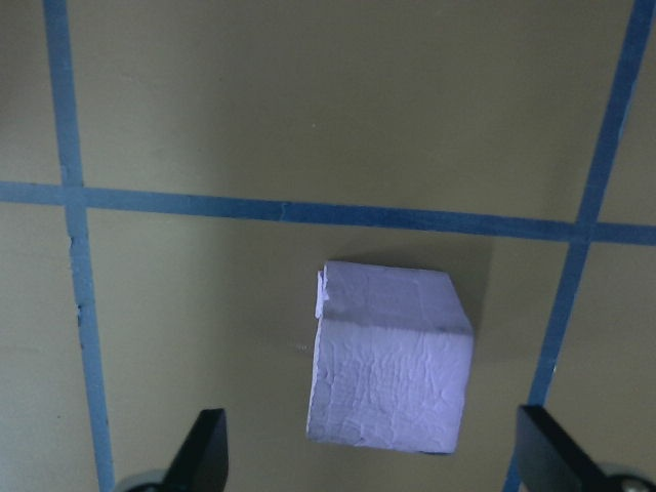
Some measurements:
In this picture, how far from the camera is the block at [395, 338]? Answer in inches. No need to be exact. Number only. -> 7
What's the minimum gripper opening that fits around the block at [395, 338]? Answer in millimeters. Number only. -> 59
